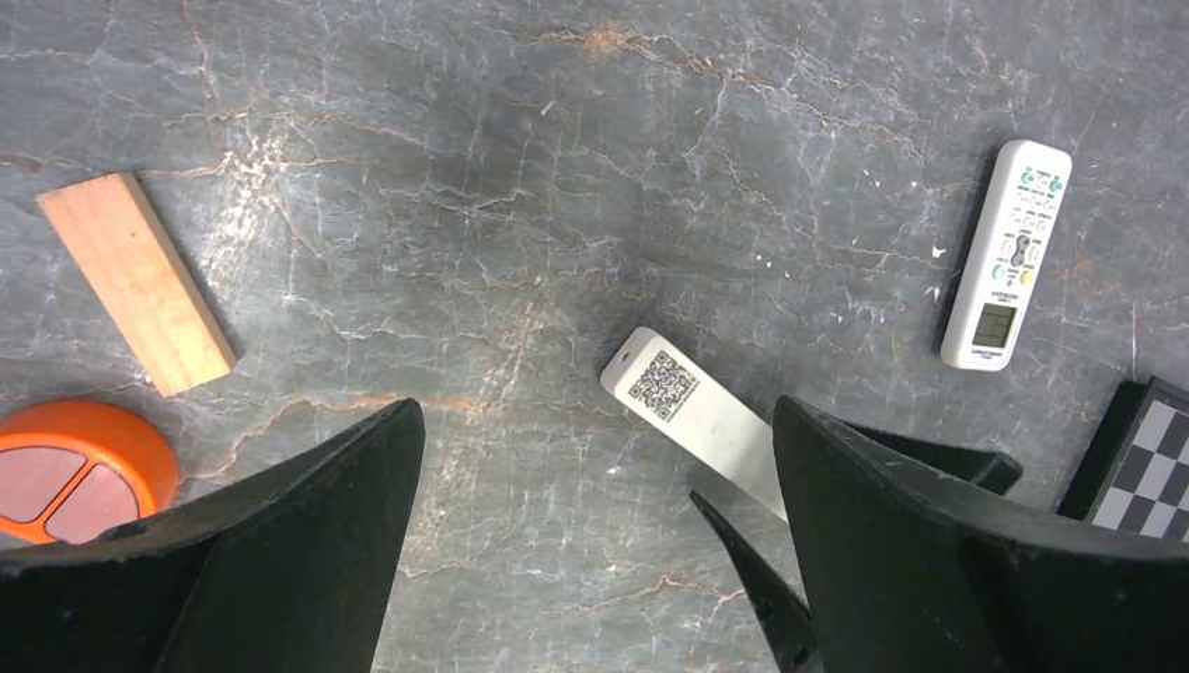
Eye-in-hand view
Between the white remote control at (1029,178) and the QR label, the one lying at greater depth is the white remote control.
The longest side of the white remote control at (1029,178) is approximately 12.9cm.
